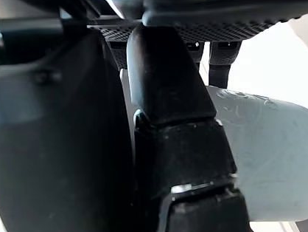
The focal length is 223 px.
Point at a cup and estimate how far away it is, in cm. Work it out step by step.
Position in the image: (279, 159)
Endpoints: (263, 97), (303, 219)
Size in the image = sqrt((303 - 263)^2 + (219 - 97)^2) = 128 px
Physical size ≈ 5.7 cm
Distance from the camera = focal length * physical size / size in the image = 223 * 5.7 / 128 = 9.9 cm
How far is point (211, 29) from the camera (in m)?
0.08
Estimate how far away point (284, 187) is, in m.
0.09
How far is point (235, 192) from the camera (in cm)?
5.3
